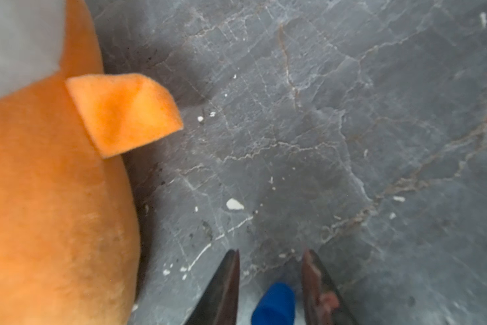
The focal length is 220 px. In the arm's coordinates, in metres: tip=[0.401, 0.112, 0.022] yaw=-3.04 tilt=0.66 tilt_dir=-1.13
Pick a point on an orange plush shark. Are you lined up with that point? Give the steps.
Orange plush shark: pixel (45, 209)
Going straight down, the gripper lands at: (279, 252)
Gap right in the image ≈ -0.070 m
Gap up in the image ≈ 0.023 m
Image right, in the arm's axes = (cos(yaw), sin(yaw)) = (cos(-3.04), sin(-3.04)) = (-0.995, -0.101)
Image up, in the arm's axes = (-sin(yaw), cos(yaw)) = (0.101, -0.995)
Move = gap right × image right + gap up × image up = -0.070 × (-0.995, -0.101) + 0.023 × (0.101, -0.995) = (0.072, -0.016) m
New position = tip + move = (0.401, 0.112) + (0.072, -0.016) = (0.473, 0.096) m
Distance to move = √(0.072² + (-0.016)²) = 0.074 m
Lined up (within 0.02 m)? 0.074 ≥ 0.02, so no
